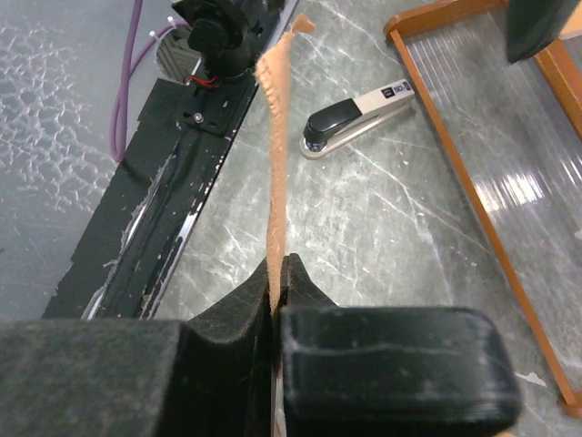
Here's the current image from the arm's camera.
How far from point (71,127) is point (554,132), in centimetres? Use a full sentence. In the real scene, point (554,132) and point (71,127) are separated by 61.9 cm, point to point.
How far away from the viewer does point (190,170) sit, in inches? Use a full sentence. Measured from the camera, point (190,170) is 17.4 in away.
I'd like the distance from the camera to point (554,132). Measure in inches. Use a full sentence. In this image, the depth of point (554,132) is roughly 17.8 in.
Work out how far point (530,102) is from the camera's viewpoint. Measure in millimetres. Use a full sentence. The z-distance from the camera to point (530,102) is 462 mm.
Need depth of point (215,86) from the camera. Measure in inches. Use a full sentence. The camera is separated from point (215,86) by 17.9 in.
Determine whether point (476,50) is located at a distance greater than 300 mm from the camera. yes
